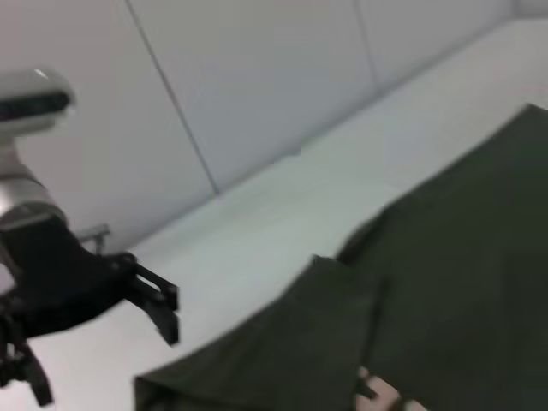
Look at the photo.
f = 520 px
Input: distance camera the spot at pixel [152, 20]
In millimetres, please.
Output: Somewhere near 792 millimetres.
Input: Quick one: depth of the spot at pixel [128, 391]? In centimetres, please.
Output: About 55.6 centimetres from the camera.
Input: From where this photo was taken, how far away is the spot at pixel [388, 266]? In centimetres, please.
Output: Its depth is about 56.7 centimetres.
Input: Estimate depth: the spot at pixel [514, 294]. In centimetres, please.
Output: Depth: 47.1 centimetres.
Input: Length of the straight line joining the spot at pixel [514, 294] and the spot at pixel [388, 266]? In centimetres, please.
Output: They're about 13.4 centimetres apart.
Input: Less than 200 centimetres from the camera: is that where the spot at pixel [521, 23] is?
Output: Yes
